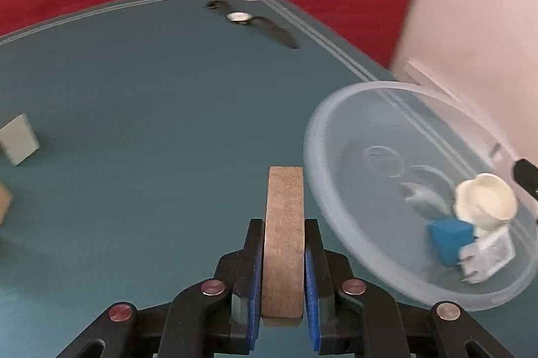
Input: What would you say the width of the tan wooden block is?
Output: 1.4 cm
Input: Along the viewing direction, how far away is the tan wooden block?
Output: 10.2 cm
